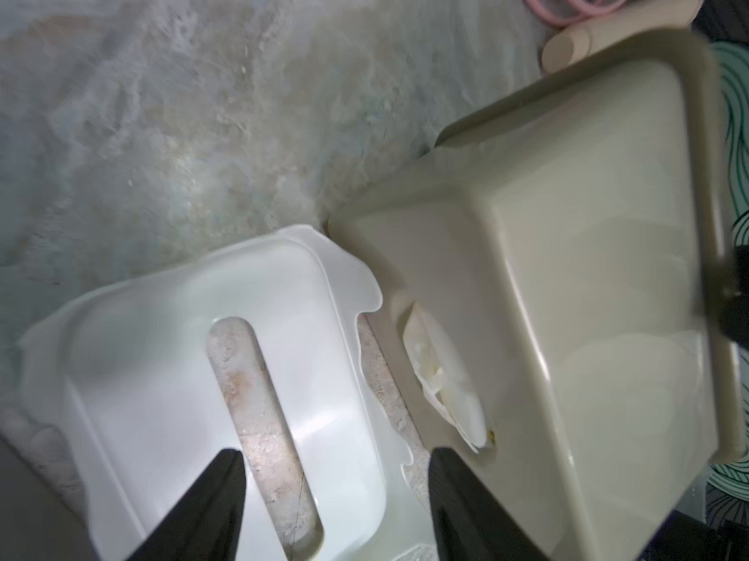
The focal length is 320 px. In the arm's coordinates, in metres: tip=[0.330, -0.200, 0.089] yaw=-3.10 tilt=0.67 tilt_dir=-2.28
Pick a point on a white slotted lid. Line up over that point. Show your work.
White slotted lid: pixel (165, 349)
Spot straight below the gripper: (266, 392)
Error right in the picture: about -0.046 m
Error up in the picture: about 0.024 m
Picture right, in the arm's axes = (cos(yaw), sin(yaw)) = (cos(-3.10), sin(-3.10)) = (-0.999, -0.042)
Picture up, in the arm's axes = (-sin(yaw), cos(yaw)) = (0.042, -0.999)
Move = error right * picture right + error up * picture up = -0.046 * (-0.999, -0.042) + 0.024 * (0.042, -0.999) = (0.047, -0.022) m
Goal = tip + move = (0.330, -0.200) + (0.047, -0.022) = (0.377, -0.222) m
Distance to move = sqrt(0.047^2 + (-0.022)^2) = 0.052 m
Lined up before the move (within 0.02 m)? 0.052 >= 0.02, so no
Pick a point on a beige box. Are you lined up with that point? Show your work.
Beige box: pixel (574, 291)
Spot straight below the gripper: (266, 392)
Error right in the picture: about 0.068 m
Error up in the picture: about 0.048 m
Picture right, in the arm's axes = (cos(yaw), sin(yaw)) = (cos(-3.10), sin(-3.10)) = (-0.999, -0.042)
Picture up, in the arm's axes = (-sin(yaw), cos(yaw)) = (0.042, -0.999)
Move = error right * picture right + error up * picture up = 0.068 * (-0.999, -0.042) + 0.048 * (0.042, -0.999) = (-0.066, -0.051) m
Goal = tip + move = (0.330, -0.200) + (-0.066, -0.051) = (0.264, -0.251) m
Distance to move = sqrt((-0.066)^2 + (-0.051)^2) = 0.083 m
Lined up (within 0.02 m)? 0.083 >= 0.02, so no
